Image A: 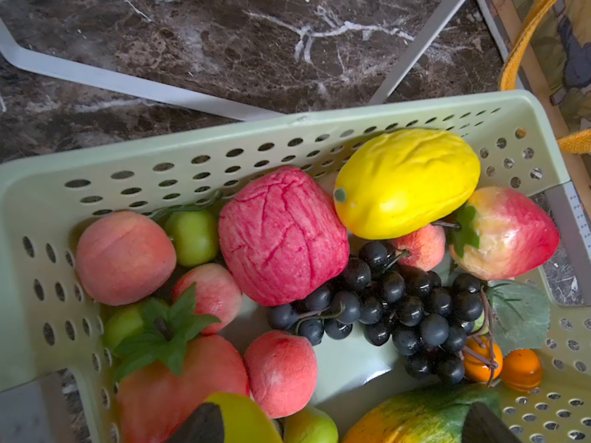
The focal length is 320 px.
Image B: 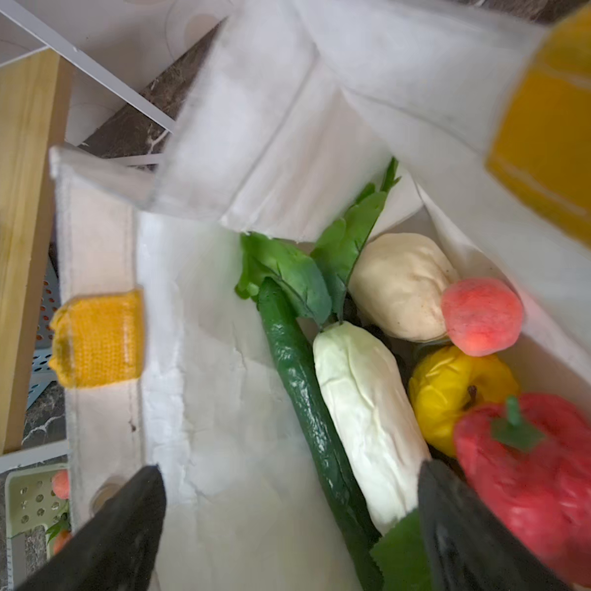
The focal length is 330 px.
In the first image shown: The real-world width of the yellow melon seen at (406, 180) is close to 49 mm.
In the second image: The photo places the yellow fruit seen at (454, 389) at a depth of 190 mm.
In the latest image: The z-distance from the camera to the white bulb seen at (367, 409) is 175 mm.
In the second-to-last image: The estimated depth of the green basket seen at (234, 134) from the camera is 133 mm.
